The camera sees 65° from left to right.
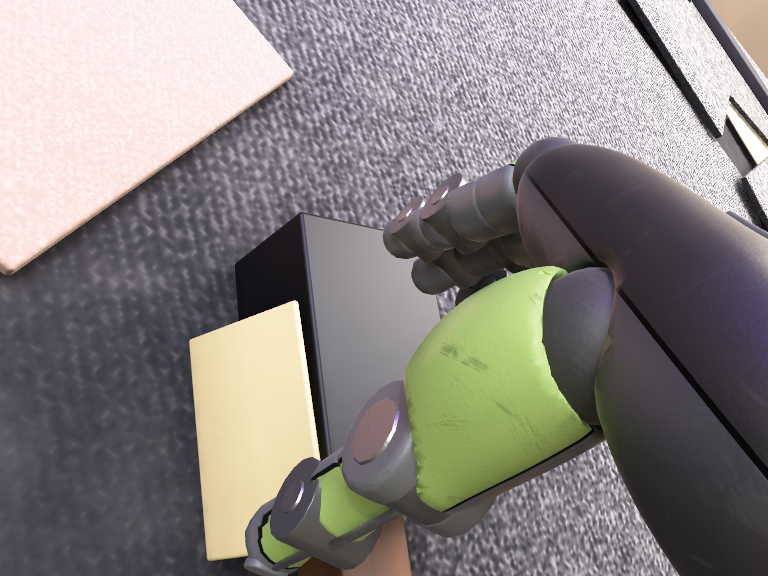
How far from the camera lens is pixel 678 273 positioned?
0.077 metres

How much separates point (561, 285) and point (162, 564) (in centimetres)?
20.2

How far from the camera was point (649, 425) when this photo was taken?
70 mm

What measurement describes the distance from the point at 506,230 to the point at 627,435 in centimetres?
8.7

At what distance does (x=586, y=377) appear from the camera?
0.084 metres

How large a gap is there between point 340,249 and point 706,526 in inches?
8.08

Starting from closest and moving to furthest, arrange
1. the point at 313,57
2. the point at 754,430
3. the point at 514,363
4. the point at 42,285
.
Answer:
the point at 754,430 → the point at 514,363 → the point at 42,285 → the point at 313,57

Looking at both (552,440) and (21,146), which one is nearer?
(552,440)

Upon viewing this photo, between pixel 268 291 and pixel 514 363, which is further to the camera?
pixel 268 291

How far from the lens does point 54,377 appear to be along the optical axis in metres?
0.225

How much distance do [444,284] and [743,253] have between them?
0.435 feet

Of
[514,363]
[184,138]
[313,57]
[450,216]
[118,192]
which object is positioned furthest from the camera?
[313,57]

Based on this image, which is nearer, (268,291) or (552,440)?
(552,440)

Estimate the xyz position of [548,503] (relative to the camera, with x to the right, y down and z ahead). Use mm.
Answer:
(103, 136, 380)

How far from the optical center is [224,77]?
31.9 centimetres

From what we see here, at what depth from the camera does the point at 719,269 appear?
75 millimetres

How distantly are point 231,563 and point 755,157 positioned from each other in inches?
43.81

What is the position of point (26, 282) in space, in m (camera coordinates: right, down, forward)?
(-0.136, -0.002, 0.230)

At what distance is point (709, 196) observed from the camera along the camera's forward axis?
810mm

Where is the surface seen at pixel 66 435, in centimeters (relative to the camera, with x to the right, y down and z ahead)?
(-11.6, 5.4, 22.0)

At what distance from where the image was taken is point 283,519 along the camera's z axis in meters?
0.127

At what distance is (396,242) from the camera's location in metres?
0.196
